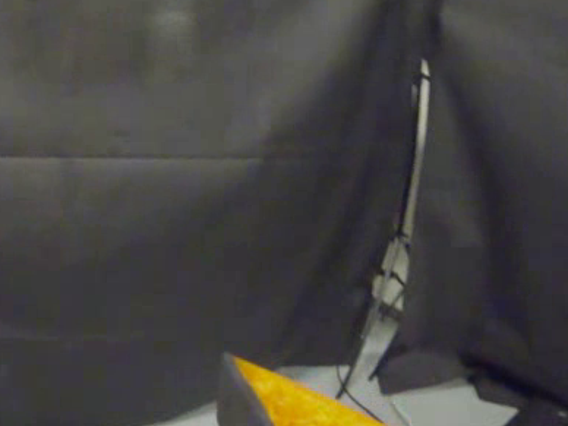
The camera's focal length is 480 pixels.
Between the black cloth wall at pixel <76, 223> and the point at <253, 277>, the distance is 35 centimetres.
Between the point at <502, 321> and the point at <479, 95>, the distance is 57 centimetres.
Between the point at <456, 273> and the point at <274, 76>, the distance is 67 centimetres.
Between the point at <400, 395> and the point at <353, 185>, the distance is 64 centimetres.
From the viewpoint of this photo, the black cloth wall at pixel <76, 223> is 70 centimetres away.
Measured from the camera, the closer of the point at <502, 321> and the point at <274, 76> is the point at <274, 76>.
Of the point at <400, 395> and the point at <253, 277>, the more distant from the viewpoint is the point at <400, 395>.
